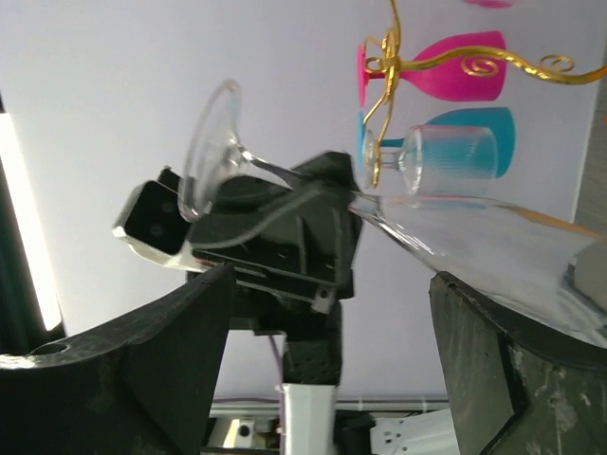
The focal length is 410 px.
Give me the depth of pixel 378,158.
0.376 m

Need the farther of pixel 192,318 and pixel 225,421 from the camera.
pixel 225,421

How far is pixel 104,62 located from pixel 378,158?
0.533 m

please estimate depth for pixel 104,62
0.683 m

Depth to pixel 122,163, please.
0.737 m

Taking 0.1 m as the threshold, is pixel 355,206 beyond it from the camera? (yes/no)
yes

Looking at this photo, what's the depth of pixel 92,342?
0.081 m

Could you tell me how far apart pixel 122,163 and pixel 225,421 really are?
0.560 m

